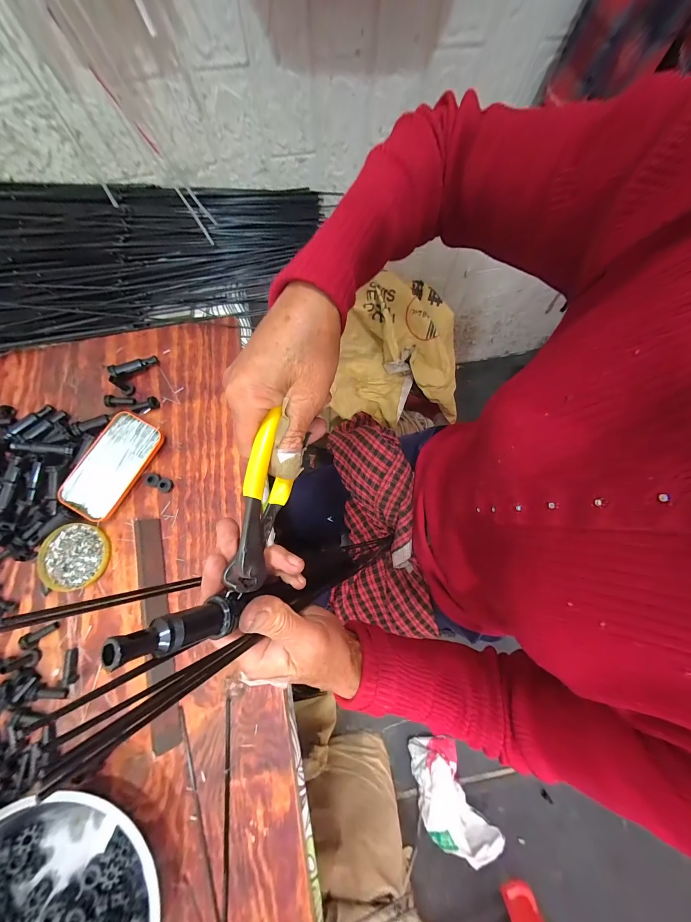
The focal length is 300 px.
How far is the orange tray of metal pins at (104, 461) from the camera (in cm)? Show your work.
Edge pixels: (144, 420), (77, 514)
True size ≈ 16.0 cm
Size in pixels = √((144 - 77)² + (514 - 420)²) = 115 px
Depth = focal length · true size / size in pixels = 300 · 16.0 / 115 = 41.7 cm
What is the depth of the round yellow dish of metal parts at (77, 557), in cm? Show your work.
Edge pixels: (36, 557), (110, 557)
True size ≈ 9.8 cm
Size in pixels = 110 - 36 = 74 px
Depth = focal length · true size / size in pixels = 300 · 9.8 / 74 = 39.7 cm
